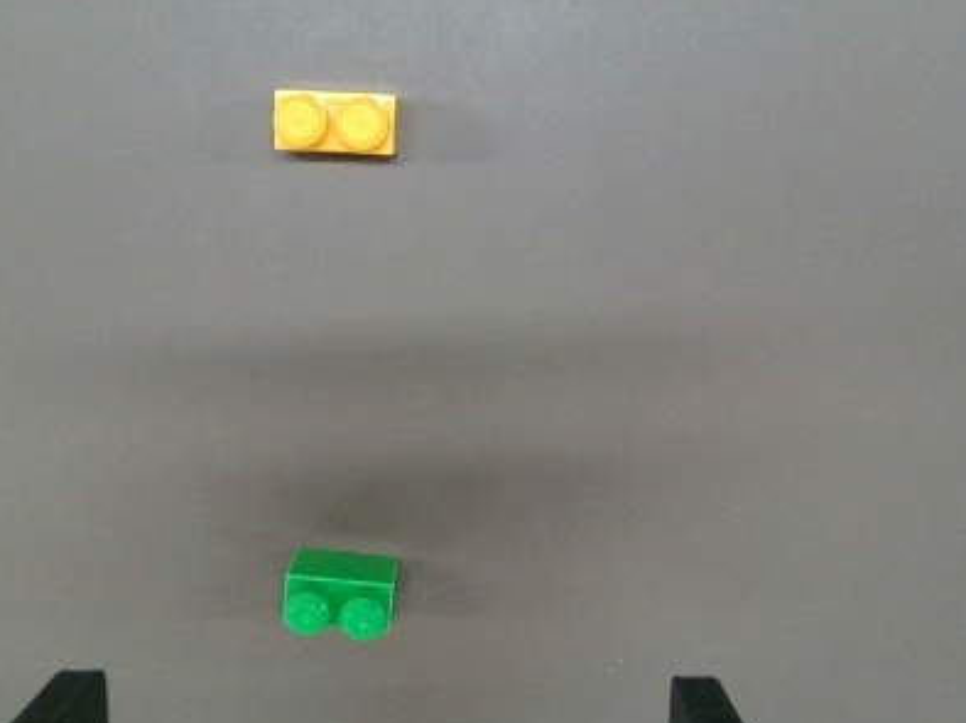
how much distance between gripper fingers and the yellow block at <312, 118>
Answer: Close to 36.9 cm.
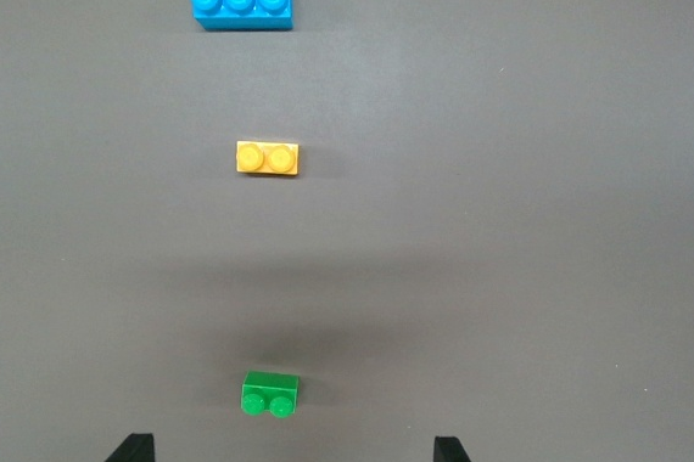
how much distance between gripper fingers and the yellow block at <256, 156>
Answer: Close to 36.3 cm.
